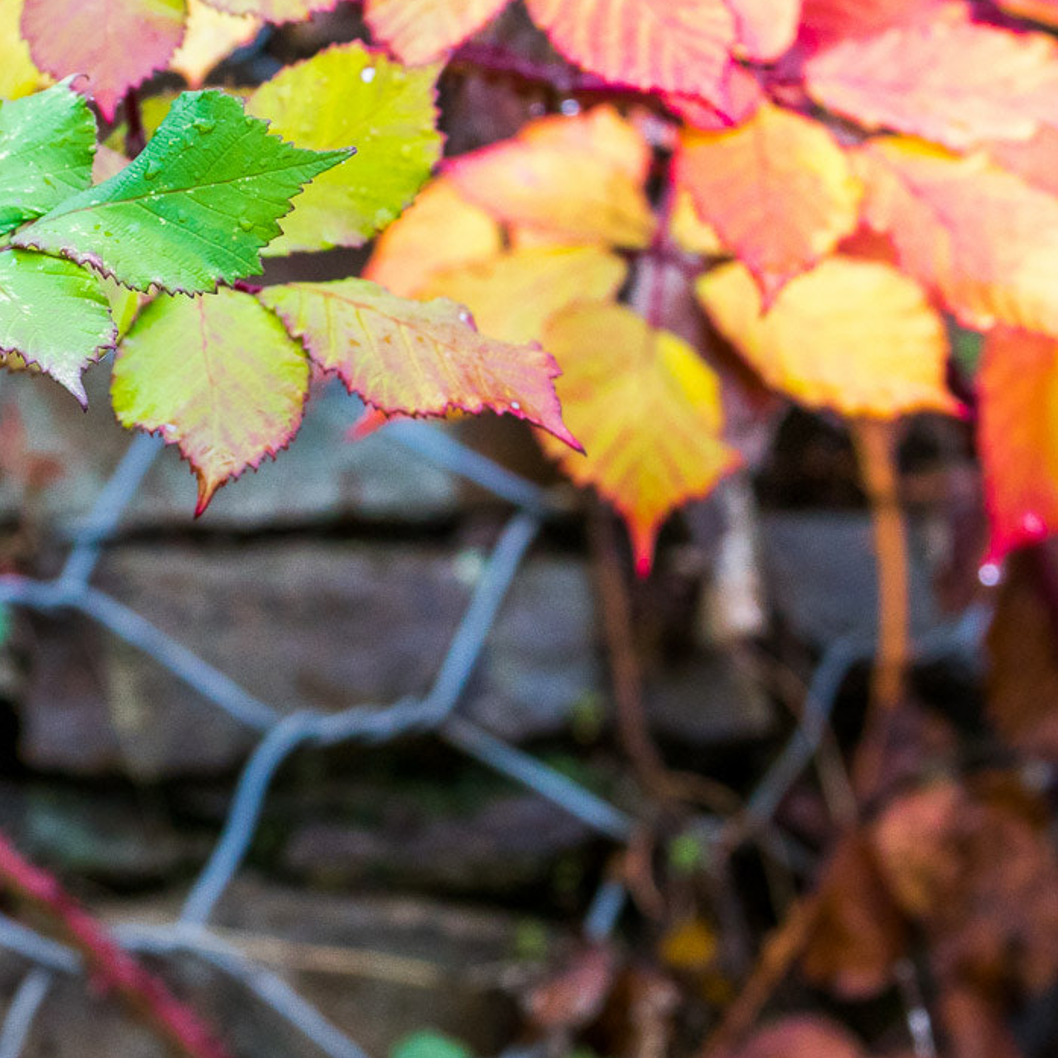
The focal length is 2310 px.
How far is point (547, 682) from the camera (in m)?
0.660
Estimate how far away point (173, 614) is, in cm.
63.6
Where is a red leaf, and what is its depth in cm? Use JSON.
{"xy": [958, 82], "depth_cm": 41.5}
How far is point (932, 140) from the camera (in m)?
0.413
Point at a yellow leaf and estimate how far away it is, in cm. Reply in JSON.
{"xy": [834, 337], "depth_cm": 45.0}
